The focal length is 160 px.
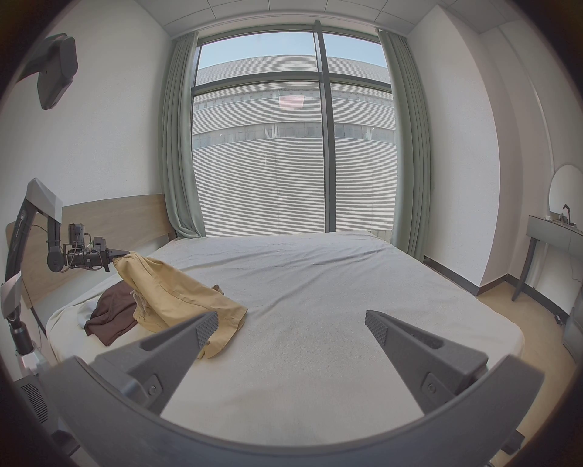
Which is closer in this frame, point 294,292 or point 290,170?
point 294,292

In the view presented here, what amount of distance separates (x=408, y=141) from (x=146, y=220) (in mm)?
2520

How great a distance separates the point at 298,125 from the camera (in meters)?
1.378

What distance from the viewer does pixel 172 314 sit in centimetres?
34.2

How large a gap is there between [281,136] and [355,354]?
5.498 feet

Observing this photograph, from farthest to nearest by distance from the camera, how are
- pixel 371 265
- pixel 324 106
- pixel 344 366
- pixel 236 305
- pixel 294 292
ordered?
pixel 324 106, pixel 371 265, pixel 294 292, pixel 236 305, pixel 344 366

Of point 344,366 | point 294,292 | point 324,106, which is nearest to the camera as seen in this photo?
point 344,366

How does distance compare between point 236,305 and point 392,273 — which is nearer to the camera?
point 236,305

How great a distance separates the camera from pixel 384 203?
57.71 inches

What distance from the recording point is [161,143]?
44.73 inches

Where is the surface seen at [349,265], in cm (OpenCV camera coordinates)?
(30.9, 16.9, 80.2)

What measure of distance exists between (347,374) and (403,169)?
167.2cm

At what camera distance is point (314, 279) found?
27.08 inches

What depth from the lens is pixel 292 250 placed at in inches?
40.99

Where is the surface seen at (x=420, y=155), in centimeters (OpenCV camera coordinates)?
(129.4, -78.0, 120.0)

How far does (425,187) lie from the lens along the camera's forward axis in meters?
1.267

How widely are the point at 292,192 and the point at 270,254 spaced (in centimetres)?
78.1

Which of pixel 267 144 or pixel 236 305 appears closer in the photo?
pixel 236 305

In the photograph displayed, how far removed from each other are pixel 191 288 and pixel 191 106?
179.9 centimetres

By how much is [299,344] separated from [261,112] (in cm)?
182.0

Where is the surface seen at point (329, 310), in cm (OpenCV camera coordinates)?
(12.6, 25.8, 48.9)

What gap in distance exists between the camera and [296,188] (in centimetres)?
153.5

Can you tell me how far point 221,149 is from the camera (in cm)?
140.2
